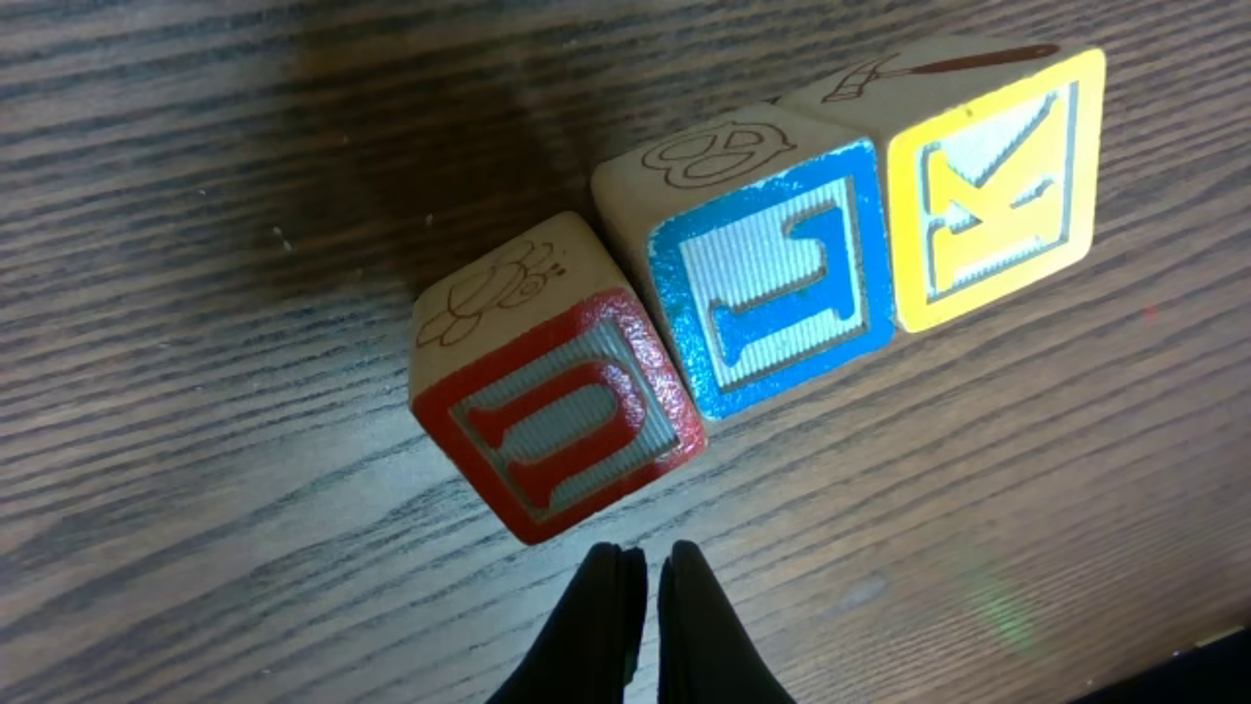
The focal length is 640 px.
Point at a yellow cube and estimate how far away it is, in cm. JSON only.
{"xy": [980, 108], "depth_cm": 7.4}
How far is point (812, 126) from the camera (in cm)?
8.1
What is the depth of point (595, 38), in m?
0.087
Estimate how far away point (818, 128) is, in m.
0.079
